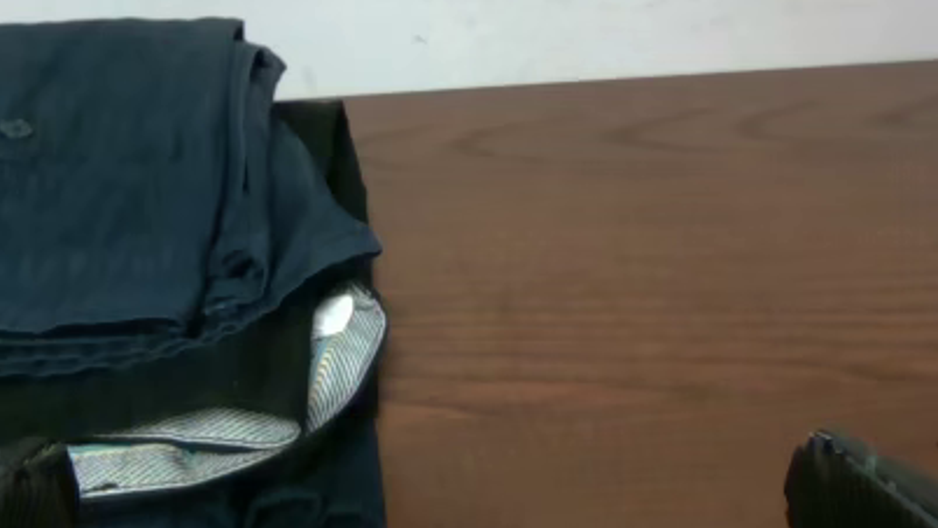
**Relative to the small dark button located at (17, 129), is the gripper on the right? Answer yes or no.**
Yes.

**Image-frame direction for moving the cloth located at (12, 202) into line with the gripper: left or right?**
Right.

